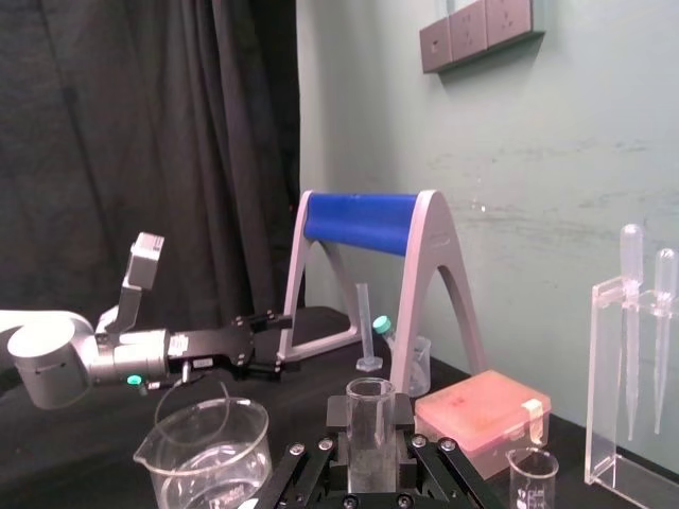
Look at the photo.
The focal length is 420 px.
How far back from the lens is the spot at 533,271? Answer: 78.5 cm
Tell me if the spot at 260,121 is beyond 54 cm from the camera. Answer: yes
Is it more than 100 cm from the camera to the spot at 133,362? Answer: no
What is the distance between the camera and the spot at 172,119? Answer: 116.5 cm
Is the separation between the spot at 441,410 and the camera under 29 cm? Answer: no
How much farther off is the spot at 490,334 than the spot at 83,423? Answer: 33.5 cm
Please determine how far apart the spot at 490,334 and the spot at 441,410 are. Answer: 52.3 cm
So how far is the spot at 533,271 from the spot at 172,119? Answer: 101.1 cm
